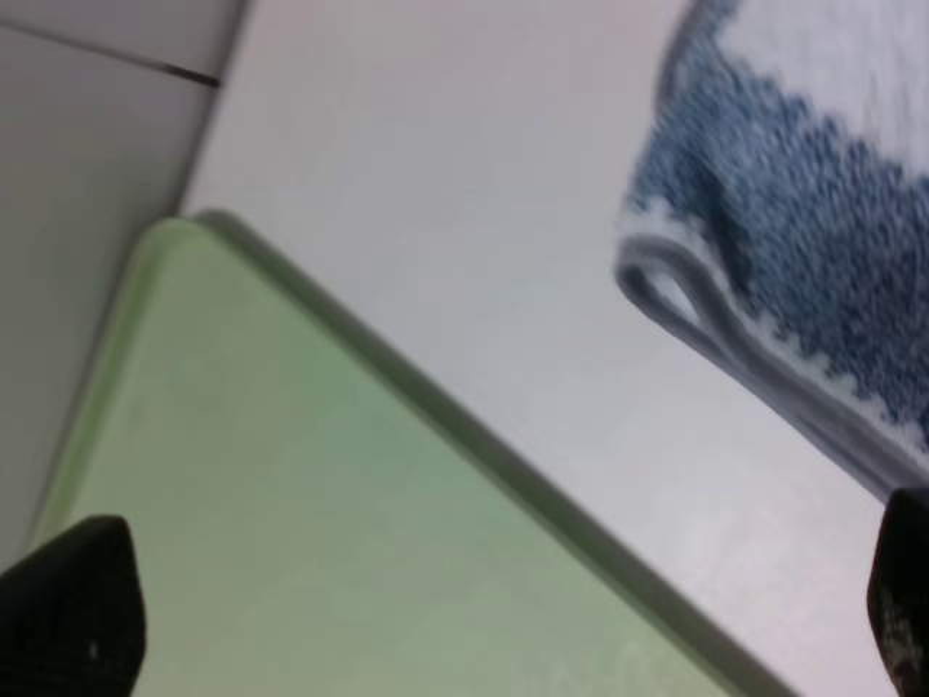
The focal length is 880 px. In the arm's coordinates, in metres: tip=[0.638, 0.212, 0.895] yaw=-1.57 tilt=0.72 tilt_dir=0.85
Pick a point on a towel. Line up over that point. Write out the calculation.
Towel: pixel (775, 217)
Spot straight below the gripper: (768, 484)
Offset right in the image ~ 0.014 m
Offset up in the image ~ 0.064 m
Image right, in the arm's axes = (cos(yaw), sin(yaw)) = (cos(-1.57), sin(-1.57)) = (0.001, -1.000)
Image up, in the arm's axes = (-sin(yaw), cos(yaw)) = (1.000, 0.001)
Move = offset right * image right + offset up * image up = 0.014 * (0.001, -1.000) + 0.064 * (1.000, 0.001) = (0.064, -0.014) m
New position = tip + move = (0.638, 0.212) + (0.064, -0.014) = (0.702, 0.198) m
Length of the move = sqrt(0.064**2 + (-0.014)**2) = 0.066 m
Lined up to begin with (within 0.02 m)? 0.066 >= 0.02, so no
